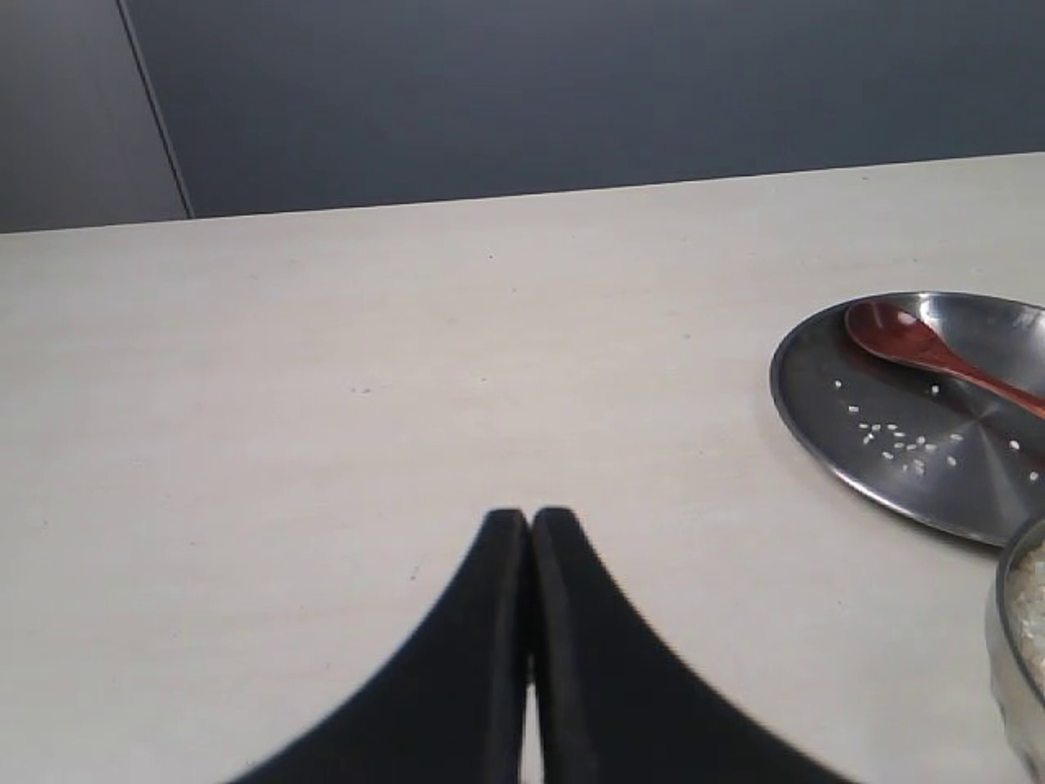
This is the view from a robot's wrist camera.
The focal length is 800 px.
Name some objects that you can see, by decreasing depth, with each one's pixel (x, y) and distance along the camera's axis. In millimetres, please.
- red spoon: [889, 332]; 469 mm
- dark gray plate: [951, 456]; 394 mm
- metal bowl: [1021, 704]; 233 mm

